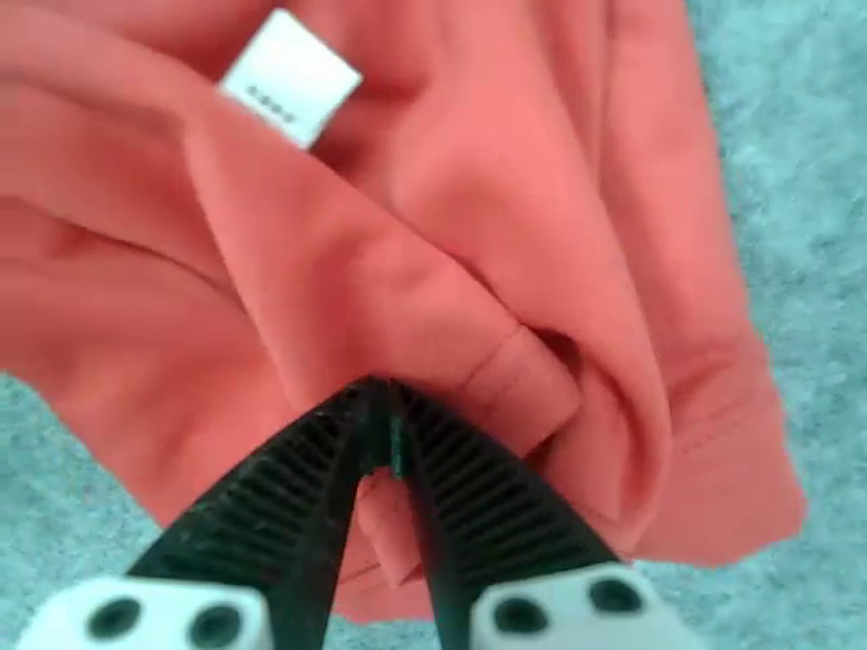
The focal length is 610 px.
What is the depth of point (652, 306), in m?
0.13
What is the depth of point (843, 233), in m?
0.13
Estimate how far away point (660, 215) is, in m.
0.12
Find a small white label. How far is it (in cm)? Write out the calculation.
Location: (289, 79)
Edges: (262, 117), (321, 40)
Apparent size = √((321 - 262)² + (117 - 40)²) = 97 px
Actual size ≈ 1.7 cm
Distance from the camera = focal length × actual size / apparent size = 610 × 1.7 / 97 = 10.7 cm
